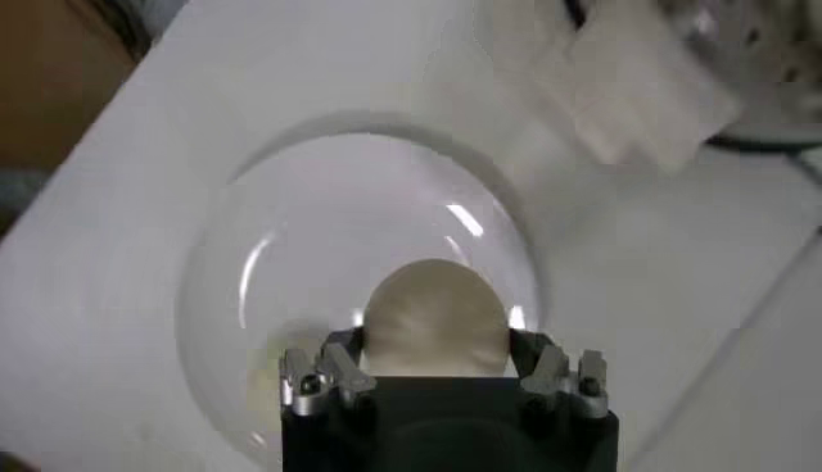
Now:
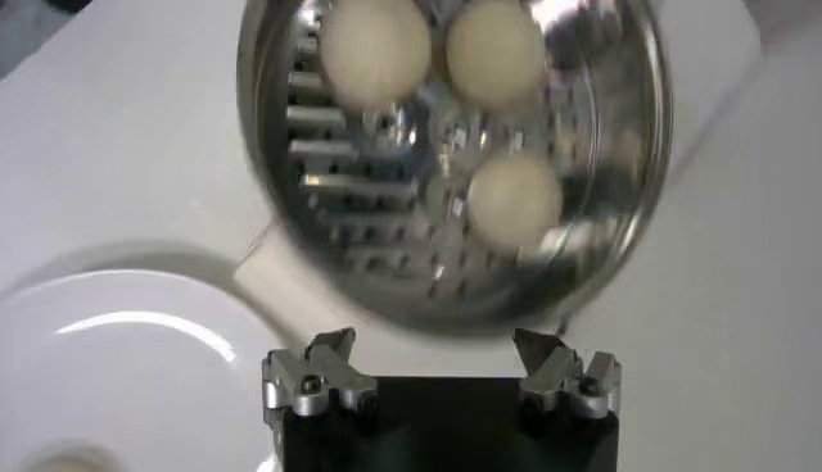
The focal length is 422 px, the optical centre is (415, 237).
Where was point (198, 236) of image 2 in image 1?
[413, 109]
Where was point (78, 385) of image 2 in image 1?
[303, 260]
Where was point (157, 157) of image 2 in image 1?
[374, 20]
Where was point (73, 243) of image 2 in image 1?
[297, 113]
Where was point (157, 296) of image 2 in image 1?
[377, 169]
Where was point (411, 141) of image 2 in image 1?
out of view
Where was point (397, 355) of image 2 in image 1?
[615, 254]
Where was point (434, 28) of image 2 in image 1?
out of view
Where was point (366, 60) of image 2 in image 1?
out of view
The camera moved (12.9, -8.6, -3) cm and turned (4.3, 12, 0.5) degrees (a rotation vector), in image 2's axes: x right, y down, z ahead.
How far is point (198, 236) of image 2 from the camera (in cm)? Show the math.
In image 1: (413, 109)
Lens distortion: small
With the camera's turn undone = (413, 109) rotated by (-4.3, -12, -0.5) degrees = (323, 141)
Disparity in x = 323 − 198 = 125 px
Pixels from centre = 323 − 415 = -92 px
Depth = (focal length × move right − pixels from centre × move ahead) ÷ disparity = (422 × 12.9 − (-92) × (-3)) ÷ 125 = (5443.8 − 276) ÷ 125 = 5167.8 ÷ 125 = 41.3 cm
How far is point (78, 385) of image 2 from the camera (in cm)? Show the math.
In image 1: (303, 260)
Lens distortion: small
With the camera's turn undone = (303, 260) rotated by (-4.3, -12, -0.5) degrees = (200, 297)
Disparity in x = 200 − 78 = 122 px
Pixels from centre = 200 − 415 = -215 px
Depth = (focal length × move right − pixels from centre × move ahead) ÷ disparity = (422 × 12.9 − (-215) × (-3)) ÷ 122 = (5443.8 − 645) ÷ 122 = 4798.8 ÷ 122 = 39.3 cm
